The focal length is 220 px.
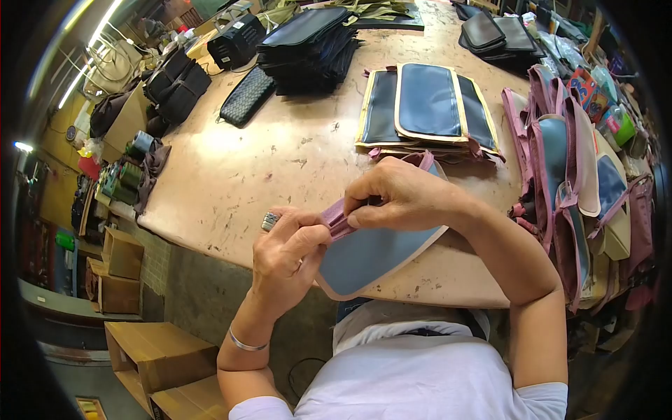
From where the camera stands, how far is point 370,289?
0.30 meters

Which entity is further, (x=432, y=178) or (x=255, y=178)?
(x=255, y=178)

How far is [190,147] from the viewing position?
48.7cm

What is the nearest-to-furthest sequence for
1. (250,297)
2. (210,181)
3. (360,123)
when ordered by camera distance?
(250,297) → (360,123) → (210,181)

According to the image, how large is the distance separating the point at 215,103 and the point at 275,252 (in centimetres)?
61.6

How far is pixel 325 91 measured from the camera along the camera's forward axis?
40.9 cm

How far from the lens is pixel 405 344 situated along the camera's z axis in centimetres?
23.1

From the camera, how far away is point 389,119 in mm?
352

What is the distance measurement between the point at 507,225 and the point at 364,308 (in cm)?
32.2

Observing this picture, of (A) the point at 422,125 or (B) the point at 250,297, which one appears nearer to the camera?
(B) the point at 250,297

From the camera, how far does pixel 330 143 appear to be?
390 millimetres

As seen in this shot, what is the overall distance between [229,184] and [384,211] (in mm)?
366

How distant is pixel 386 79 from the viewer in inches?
15.38

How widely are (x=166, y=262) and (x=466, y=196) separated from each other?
1.91 metres

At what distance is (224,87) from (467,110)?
2.256 ft

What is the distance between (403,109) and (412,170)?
0.22 meters

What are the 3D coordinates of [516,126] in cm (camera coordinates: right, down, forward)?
(33.7, -16.4, 28.2)

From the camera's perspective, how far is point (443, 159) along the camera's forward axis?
0.32 metres

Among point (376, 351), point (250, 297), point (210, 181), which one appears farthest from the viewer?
point (210, 181)

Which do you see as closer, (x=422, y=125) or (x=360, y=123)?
(x=422, y=125)

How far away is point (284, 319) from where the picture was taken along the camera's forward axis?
1.01 metres

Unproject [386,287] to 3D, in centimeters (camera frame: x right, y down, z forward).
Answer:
(6.8, 11.1, 29.9)

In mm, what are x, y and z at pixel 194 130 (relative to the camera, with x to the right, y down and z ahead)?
(-446, -249, 507)
